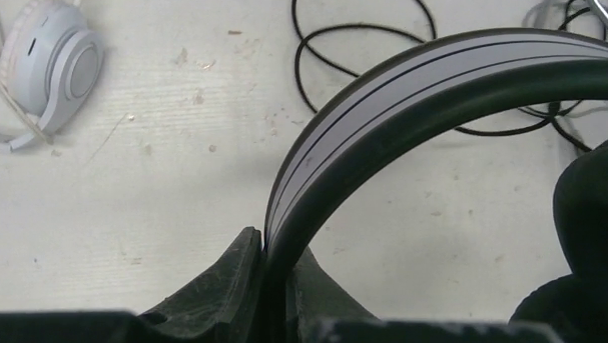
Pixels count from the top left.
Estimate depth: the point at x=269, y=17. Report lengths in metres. About 0.416m
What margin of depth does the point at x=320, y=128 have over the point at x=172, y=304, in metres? About 0.035m
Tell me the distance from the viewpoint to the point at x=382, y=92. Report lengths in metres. About 0.103m
